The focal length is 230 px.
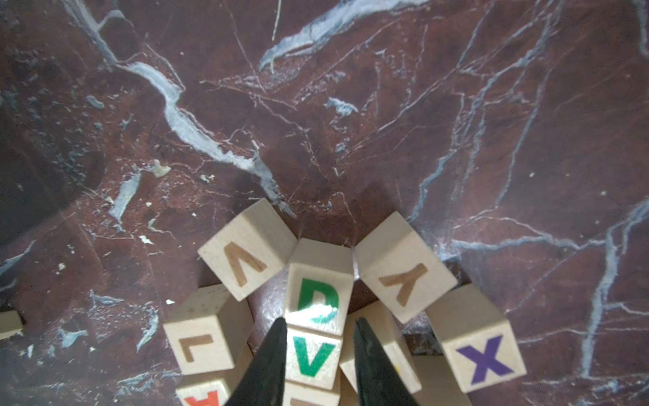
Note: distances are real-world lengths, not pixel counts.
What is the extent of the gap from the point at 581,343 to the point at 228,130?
0.225 m

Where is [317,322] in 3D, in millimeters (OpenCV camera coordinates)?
(-1, 53, 106)

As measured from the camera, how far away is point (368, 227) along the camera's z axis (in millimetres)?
125

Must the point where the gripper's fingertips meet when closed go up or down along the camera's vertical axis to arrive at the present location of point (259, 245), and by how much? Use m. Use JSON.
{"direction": "up", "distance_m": 0.032}

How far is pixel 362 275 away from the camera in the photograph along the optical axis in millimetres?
99

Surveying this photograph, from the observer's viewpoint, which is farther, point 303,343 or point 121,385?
point 121,385

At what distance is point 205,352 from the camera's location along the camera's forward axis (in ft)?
0.376

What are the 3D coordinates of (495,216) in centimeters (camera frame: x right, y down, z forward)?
(9.1, 0.8, 11.8)

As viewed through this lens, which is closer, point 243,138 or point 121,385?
point 243,138

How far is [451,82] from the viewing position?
0.108 m

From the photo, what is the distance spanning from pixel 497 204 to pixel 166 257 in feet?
0.623

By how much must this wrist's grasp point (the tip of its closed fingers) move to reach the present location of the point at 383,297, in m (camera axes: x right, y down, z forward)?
(0.027, -0.011, 0.005)

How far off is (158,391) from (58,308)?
0.087 meters

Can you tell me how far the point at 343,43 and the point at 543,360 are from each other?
19.7 cm

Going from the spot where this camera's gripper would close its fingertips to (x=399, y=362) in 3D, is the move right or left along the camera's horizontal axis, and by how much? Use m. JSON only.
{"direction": "right", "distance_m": 0.037}

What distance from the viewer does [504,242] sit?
120 mm

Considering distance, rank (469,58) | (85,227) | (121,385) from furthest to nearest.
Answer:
(121,385) > (85,227) > (469,58)

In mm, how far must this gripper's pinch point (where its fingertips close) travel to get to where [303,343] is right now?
21

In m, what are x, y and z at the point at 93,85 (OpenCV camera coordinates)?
(-0.123, -0.057, 0.124)

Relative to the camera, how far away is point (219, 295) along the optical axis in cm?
12.6

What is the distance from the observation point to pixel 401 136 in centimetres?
11.5

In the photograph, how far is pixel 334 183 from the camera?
0.122m

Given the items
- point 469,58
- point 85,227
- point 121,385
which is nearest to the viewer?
point 469,58

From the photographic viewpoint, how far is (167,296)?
14.6cm

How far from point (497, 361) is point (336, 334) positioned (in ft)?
0.238

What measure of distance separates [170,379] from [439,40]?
0.826 feet

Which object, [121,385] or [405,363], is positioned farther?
[121,385]
